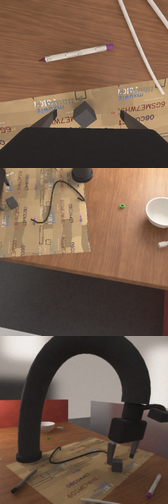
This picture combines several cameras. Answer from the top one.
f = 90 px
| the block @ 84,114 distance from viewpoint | 6.5 inches |
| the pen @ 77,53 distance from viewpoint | 6.2 inches |
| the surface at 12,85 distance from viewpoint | 6.9 inches |
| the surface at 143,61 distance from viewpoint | 7.0 inches |
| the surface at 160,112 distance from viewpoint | 8.4 inches |
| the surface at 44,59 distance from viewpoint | 6.2 inches |
